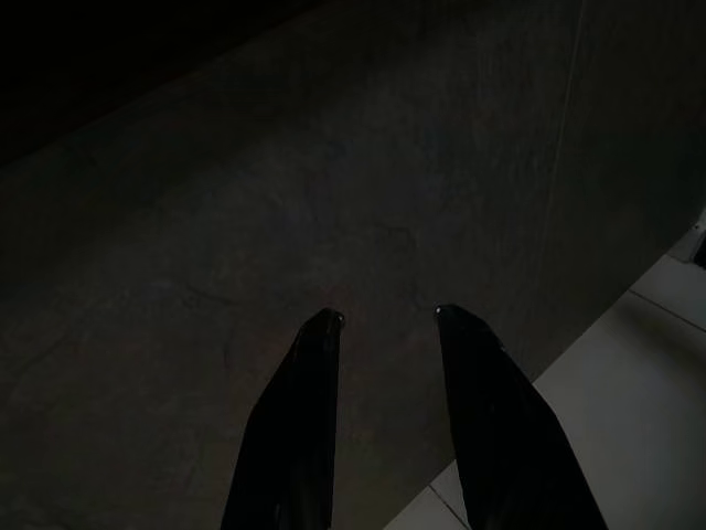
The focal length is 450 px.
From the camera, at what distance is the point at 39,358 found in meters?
0.19

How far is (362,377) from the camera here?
1.209 ft

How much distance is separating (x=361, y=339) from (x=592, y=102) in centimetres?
27.0

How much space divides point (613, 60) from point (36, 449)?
455 millimetres

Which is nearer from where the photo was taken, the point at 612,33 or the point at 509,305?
the point at 612,33

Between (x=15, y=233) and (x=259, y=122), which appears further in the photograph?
(x=259, y=122)

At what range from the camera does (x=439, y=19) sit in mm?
220

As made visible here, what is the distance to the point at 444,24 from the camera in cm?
22.3

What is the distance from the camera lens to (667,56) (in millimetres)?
404

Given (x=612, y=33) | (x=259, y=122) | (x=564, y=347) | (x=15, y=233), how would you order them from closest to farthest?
(x=15, y=233)
(x=259, y=122)
(x=612, y=33)
(x=564, y=347)

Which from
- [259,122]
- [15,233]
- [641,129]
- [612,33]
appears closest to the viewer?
[15,233]

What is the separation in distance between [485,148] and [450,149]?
0.04 meters

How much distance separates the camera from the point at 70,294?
7.17 inches

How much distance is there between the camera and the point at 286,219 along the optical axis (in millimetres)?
230

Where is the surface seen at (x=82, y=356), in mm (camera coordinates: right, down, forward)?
(-123, 42, 201)

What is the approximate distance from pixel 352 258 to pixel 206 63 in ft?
0.47

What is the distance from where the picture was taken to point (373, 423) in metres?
0.43

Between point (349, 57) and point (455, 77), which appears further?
point (455, 77)

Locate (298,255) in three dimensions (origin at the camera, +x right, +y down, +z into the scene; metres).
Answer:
(-0.031, -0.005, 0.249)

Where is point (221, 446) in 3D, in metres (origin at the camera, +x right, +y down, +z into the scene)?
(-0.089, 0.123, 0.301)

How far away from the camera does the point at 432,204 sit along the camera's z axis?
30.0 centimetres

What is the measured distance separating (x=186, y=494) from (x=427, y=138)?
284 mm

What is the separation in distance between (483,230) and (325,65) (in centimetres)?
21.3
